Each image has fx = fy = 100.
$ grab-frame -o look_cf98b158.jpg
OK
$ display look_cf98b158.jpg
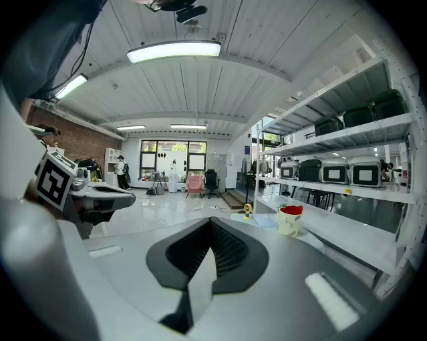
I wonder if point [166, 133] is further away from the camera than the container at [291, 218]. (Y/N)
Y
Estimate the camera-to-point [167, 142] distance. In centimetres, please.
478
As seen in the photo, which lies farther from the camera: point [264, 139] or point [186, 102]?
point [264, 139]
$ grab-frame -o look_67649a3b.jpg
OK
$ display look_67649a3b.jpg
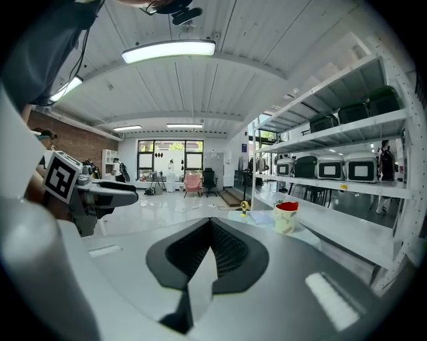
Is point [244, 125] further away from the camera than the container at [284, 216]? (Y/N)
Y
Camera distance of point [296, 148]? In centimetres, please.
128
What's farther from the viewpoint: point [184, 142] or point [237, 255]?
point [184, 142]
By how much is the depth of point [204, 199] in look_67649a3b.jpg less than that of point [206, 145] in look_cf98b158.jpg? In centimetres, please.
122
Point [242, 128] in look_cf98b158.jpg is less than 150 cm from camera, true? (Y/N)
N
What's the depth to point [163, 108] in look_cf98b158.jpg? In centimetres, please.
260
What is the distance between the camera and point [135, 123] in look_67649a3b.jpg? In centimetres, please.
332
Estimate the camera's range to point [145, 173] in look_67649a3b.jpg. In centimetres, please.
454
